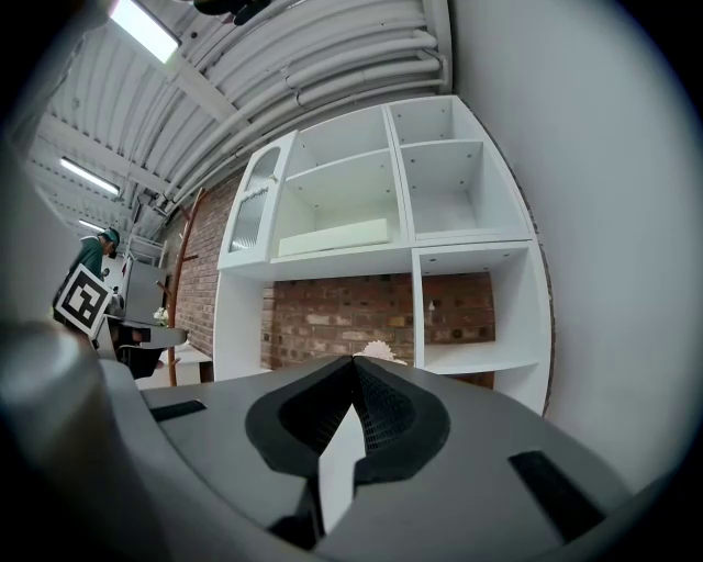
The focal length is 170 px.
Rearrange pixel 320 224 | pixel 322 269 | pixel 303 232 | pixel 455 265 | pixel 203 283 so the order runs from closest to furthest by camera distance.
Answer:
pixel 455 265 → pixel 322 269 → pixel 303 232 → pixel 320 224 → pixel 203 283

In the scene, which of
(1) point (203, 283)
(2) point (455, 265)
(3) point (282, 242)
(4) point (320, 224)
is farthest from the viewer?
(1) point (203, 283)

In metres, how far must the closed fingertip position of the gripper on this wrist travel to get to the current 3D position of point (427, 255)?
0.311

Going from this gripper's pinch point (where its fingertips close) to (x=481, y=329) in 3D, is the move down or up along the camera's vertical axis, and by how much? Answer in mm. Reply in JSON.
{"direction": "down", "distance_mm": 146}

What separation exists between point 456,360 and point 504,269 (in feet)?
0.971

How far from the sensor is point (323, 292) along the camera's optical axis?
74.7 cm

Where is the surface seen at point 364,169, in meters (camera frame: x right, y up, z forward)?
(0.038, 0.362, 0.506)

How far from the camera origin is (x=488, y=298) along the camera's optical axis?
525mm

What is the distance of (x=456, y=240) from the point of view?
0.318 m

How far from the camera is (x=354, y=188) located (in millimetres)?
597

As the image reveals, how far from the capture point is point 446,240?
32.6 cm

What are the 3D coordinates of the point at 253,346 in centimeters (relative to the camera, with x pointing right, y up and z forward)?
(-47.0, -33.0, 68.1)

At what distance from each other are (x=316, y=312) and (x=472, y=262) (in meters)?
0.630

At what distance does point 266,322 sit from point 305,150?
2.971 feet

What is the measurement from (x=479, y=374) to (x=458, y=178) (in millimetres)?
729

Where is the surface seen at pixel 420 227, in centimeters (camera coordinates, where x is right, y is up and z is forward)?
(25.6, 18.6, 59.6)

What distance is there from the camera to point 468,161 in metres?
0.418

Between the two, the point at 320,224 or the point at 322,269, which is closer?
the point at 322,269

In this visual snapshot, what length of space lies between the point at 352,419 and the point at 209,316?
1255 millimetres

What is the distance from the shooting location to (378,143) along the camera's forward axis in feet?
2.183

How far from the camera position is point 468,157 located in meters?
0.402

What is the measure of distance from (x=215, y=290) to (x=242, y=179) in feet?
2.813

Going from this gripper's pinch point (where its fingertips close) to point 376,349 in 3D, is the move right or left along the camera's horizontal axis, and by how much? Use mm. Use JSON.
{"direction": "right", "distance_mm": 59}

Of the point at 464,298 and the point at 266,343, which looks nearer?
the point at 464,298

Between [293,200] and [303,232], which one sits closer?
[293,200]

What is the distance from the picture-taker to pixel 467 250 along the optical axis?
309mm

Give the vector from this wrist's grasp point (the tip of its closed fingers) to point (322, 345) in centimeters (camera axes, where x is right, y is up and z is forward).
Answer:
(-12.8, -25.2, 59.1)
